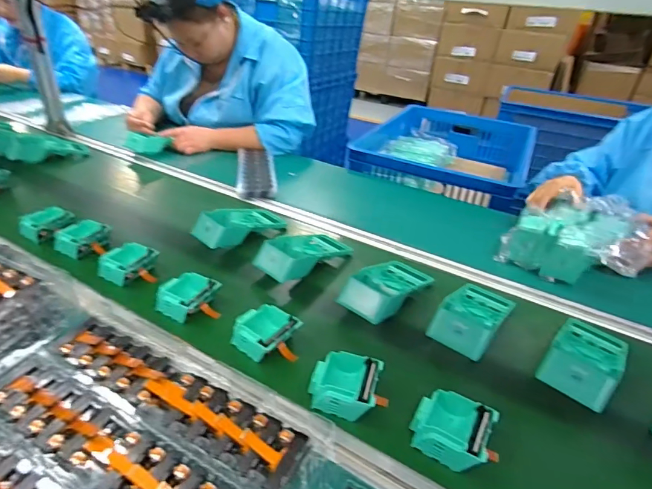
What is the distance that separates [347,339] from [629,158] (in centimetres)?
88.8

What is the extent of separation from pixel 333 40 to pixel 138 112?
4.505 ft

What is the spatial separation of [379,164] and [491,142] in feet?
2.44

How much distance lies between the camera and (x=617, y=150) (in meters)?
1.09

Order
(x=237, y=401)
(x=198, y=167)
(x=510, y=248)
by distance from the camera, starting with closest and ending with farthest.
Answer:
(x=237, y=401) < (x=510, y=248) < (x=198, y=167)

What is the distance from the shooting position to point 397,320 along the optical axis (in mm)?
661

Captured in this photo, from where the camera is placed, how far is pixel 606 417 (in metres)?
0.55

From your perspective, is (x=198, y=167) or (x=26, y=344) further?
(x=198, y=167)

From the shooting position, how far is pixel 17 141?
3.535ft

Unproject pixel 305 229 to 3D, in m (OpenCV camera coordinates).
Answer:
(-0.048, -0.033, 0.956)

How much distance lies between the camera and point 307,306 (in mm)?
685

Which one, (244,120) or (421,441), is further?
(244,120)

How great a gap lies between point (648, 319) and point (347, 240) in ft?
2.21

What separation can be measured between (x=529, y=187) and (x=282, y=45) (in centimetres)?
83.8

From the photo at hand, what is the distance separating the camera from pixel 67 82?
1760 millimetres

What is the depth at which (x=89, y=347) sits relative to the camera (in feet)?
1.67

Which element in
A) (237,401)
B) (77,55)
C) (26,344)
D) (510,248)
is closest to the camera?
(237,401)

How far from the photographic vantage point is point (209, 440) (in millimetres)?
424

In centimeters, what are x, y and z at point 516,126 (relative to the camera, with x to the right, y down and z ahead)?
(76.2, -47.5, 174.2)

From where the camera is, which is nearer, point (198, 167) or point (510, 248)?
point (510, 248)

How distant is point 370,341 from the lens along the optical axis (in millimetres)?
648

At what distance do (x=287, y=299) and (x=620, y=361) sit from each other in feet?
1.63

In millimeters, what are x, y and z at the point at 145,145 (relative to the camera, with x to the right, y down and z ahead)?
(-512, -280, 1161)
